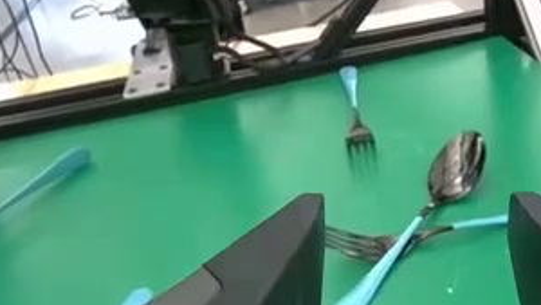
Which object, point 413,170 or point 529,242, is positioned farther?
point 413,170

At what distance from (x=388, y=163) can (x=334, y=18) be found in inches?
9.14

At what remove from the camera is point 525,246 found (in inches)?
3.63

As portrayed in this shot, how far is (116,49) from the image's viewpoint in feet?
10.451

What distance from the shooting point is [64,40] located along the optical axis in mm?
3438

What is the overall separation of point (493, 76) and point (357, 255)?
0.960 ft

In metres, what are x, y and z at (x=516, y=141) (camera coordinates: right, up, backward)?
(0.209, 0.009, -0.472)

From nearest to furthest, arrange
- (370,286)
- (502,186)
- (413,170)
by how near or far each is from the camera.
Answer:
(370,286), (502,186), (413,170)

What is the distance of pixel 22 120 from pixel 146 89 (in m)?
0.129

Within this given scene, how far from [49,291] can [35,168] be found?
19.0 cm

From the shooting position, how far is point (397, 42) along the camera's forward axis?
67.2 cm

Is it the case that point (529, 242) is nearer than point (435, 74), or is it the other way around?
point (529, 242)

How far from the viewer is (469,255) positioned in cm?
37.5

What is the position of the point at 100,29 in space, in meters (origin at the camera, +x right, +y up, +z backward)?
(-0.951, 0.707, -3.517)

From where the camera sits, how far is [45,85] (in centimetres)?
76.3

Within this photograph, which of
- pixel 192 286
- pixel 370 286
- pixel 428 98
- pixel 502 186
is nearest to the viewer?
pixel 192 286

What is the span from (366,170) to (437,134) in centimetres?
8.0

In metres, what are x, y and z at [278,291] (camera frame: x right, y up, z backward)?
(0.001, -0.016, -0.071)

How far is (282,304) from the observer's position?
0.073m

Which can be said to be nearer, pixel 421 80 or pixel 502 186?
pixel 502 186

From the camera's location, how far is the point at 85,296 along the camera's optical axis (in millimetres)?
426

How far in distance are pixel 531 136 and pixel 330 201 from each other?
0.603 ft

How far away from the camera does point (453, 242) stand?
0.389m
